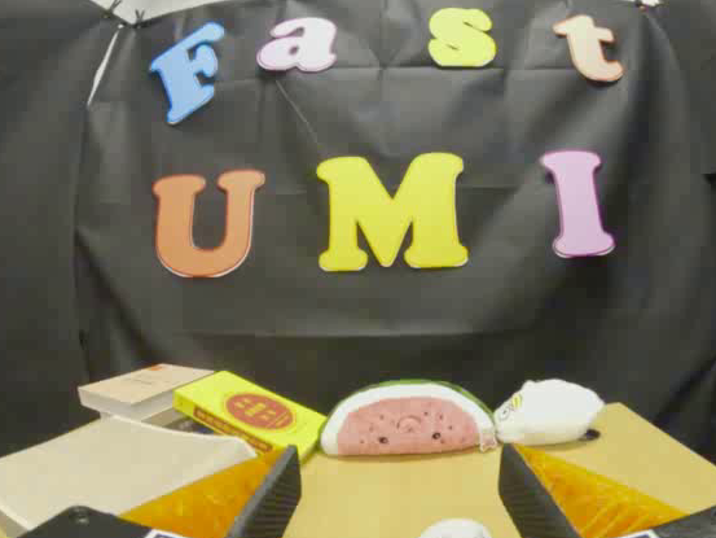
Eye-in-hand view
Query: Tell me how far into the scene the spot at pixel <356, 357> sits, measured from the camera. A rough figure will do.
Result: 98cm
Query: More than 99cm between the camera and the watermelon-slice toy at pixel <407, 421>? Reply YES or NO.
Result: NO
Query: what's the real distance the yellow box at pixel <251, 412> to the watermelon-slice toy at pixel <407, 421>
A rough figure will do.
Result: 28cm
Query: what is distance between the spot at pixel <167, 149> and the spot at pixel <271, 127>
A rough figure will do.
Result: 34cm
